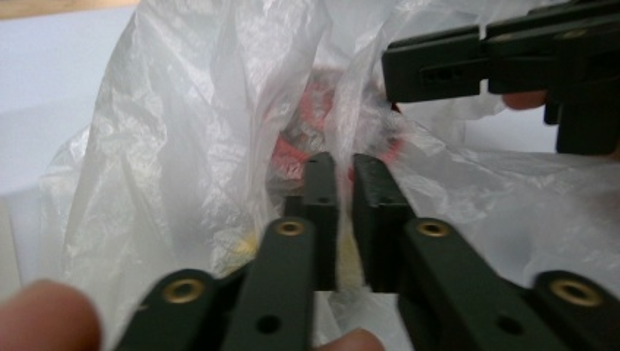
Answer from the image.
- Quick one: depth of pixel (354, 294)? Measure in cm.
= 15.8
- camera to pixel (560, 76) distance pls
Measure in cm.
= 10.5
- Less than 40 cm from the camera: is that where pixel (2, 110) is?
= Yep
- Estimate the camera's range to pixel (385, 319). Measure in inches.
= 6.1
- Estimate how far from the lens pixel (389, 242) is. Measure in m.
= 0.077
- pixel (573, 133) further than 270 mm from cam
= Nope
